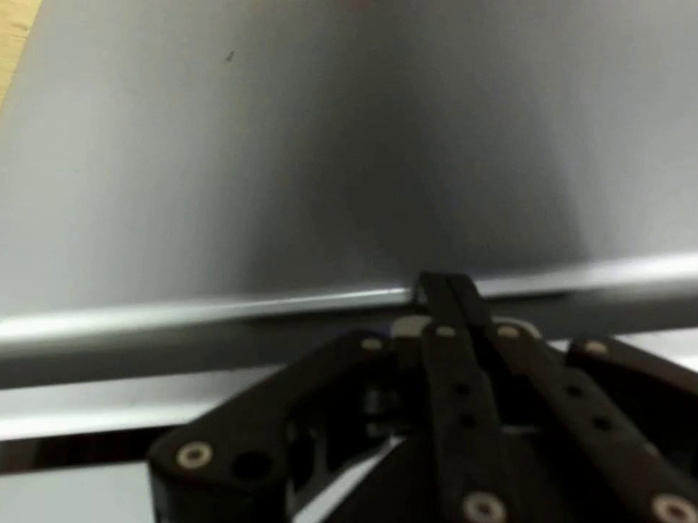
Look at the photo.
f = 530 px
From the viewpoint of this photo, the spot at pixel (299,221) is 0.199 meters away.
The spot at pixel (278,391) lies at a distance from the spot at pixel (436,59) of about 0.175 meters.
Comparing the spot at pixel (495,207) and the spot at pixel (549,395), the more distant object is the spot at pixel (495,207).
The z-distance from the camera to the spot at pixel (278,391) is 0.103 meters.
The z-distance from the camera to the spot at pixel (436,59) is 0.228 meters.
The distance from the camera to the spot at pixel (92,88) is 0.243 meters.
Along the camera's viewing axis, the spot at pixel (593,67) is 0.218 meters out.
